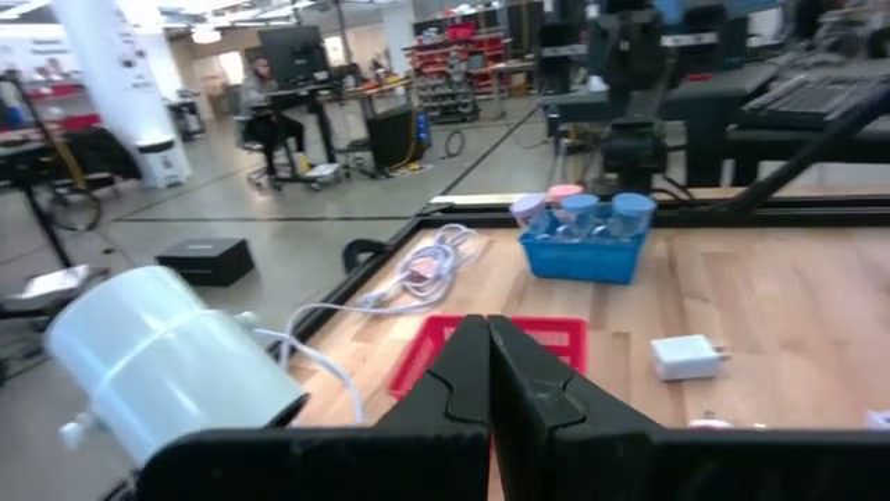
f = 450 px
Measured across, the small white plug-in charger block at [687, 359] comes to 0.037 metres.
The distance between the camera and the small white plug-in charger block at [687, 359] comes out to 0.387 metres.
